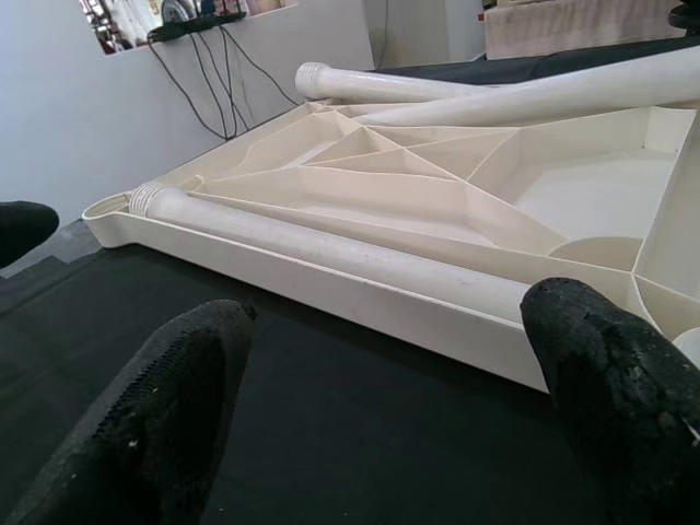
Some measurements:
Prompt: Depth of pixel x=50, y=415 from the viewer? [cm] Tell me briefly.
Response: The scene depth at pixel x=50, y=415 is 23.4 cm.

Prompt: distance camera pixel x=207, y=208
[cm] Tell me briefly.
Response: The picture puts pixel x=207, y=208 at a depth of 34.7 cm.

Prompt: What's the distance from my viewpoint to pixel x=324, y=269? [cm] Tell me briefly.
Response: The scene depth at pixel x=324, y=269 is 21.6 cm.

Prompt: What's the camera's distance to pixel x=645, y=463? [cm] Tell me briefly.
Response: The range from the camera to pixel x=645, y=463 is 6.1 cm.

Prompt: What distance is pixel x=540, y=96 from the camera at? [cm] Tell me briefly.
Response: Pixel x=540, y=96 lies at roughly 34.7 cm from the camera.

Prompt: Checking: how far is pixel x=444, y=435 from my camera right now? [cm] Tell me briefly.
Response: Pixel x=444, y=435 lies at roughly 16.7 cm from the camera.

